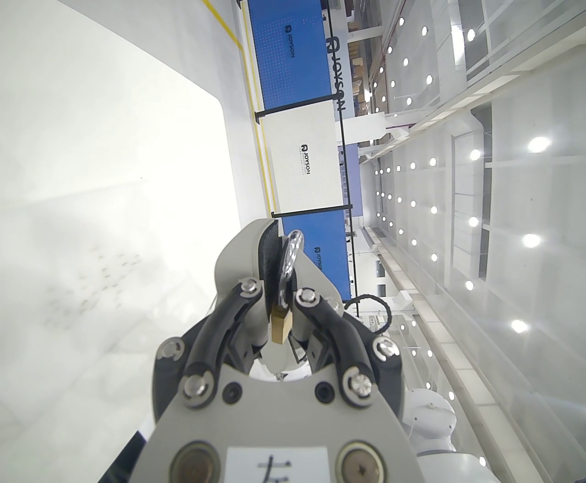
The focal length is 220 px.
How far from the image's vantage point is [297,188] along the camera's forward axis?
10.200 ft

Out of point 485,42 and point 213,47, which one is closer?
point 213,47

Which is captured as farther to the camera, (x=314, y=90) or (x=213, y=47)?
(x=314, y=90)

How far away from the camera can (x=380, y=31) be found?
24.705 ft

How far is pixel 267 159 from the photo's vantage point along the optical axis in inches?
121.41

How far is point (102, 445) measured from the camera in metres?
0.259

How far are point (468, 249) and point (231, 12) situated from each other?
787.0 centimetres

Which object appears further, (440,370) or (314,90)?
(440,370)

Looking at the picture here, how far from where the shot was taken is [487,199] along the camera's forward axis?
5.638 metres

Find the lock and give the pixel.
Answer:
(280, 326)

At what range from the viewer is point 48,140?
224 mm

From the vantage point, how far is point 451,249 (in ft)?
22.573

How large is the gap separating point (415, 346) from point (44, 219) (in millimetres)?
9750

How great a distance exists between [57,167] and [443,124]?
887.5cm

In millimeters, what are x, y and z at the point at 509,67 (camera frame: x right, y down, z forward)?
(4523, -3495, 3823)

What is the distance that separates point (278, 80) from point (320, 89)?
0.547 m

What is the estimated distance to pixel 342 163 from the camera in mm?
3066

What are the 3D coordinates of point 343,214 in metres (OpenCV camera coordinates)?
(0.819, -0.374, 3.065)
